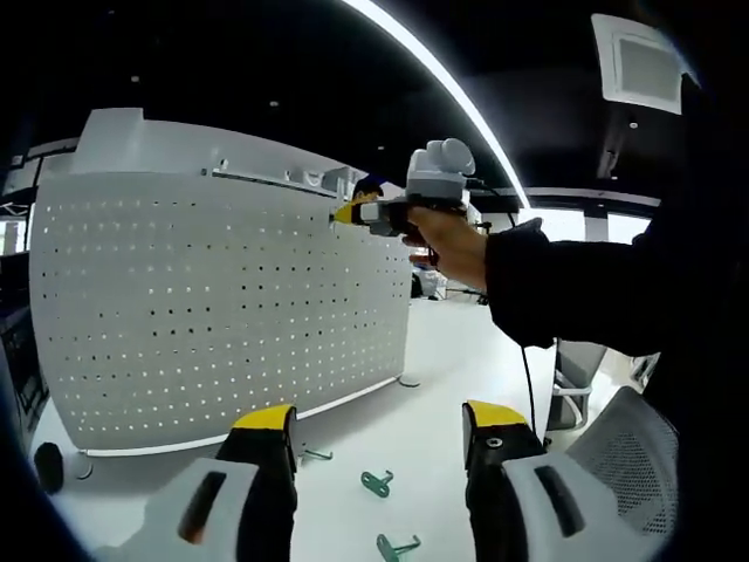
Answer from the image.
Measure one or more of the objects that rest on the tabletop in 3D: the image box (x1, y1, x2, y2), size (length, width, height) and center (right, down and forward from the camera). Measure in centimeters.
green plastic hook: [360, 471, 394, 499], [4.0, 1.2, 2.0], [0.0, 24.4, 22.1] cm

